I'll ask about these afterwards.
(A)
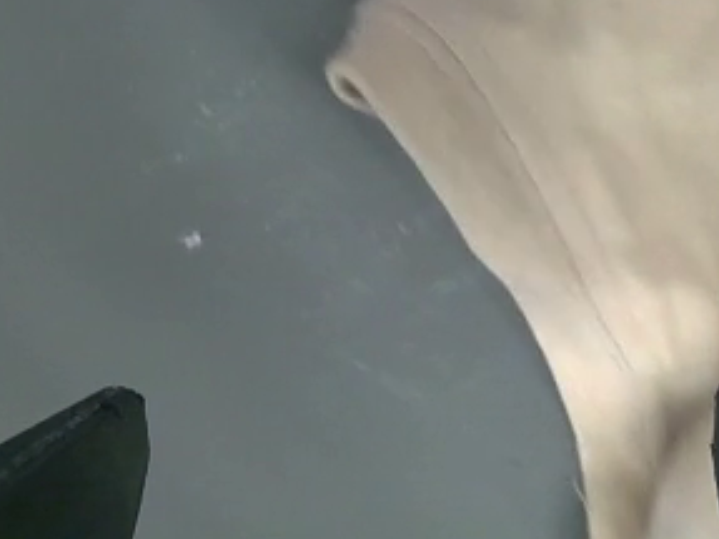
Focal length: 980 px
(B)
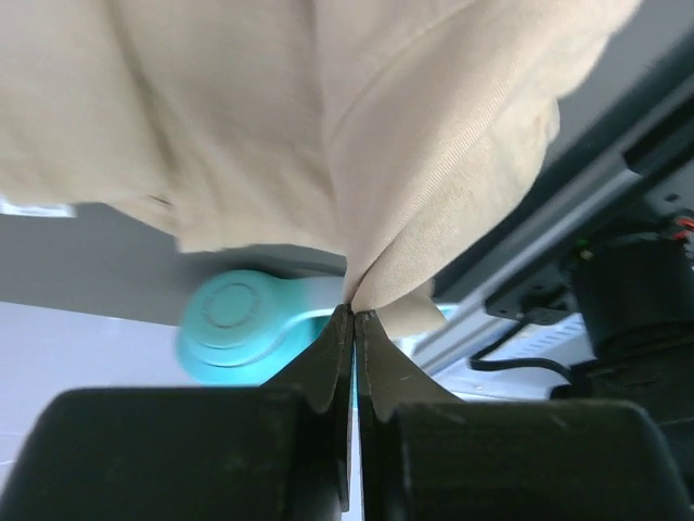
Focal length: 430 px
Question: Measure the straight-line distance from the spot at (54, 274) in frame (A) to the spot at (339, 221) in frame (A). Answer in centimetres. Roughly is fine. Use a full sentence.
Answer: The segment joining the spot at (54, 274) in frame (A) and the spot at (339, 221) in frame (A) has a length of 7cm.

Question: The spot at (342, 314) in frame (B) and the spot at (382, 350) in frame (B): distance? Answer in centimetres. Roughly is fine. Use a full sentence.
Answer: The distance separating the spot at (342, 314) in frame (B) and the spot at (382, 350) in frame (B) is roughly 3cm.

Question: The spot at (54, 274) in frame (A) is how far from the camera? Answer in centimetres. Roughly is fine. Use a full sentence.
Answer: The z-distance from the camera to the spot at (54, 274) in frame (A) is 22cm.

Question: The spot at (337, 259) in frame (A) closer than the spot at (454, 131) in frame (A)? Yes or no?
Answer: no

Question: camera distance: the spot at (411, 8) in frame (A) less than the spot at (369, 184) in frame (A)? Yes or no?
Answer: yes

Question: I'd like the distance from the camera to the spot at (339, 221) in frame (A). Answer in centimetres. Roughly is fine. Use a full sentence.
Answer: The camera is separated from the spot at (339, 221) in frame (A) by 20cm.

